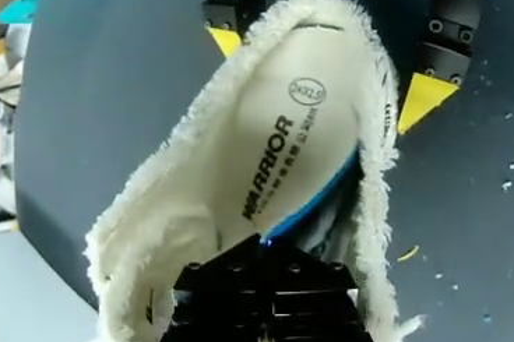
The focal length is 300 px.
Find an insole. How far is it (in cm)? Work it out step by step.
Position in the image: (291, 130)
Edge pixels: (225, 128), (357, 145)
Span in the image = √((357 − 225)² + (145 − 128)²) = 133 px
True span ≈ 5.0 cm
Distance = focal length × true span / span in the image = 300 × 5.0 / 133 = 11.3 cm
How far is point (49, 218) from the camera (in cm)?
28.9
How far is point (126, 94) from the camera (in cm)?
21.9
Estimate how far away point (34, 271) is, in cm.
27.4
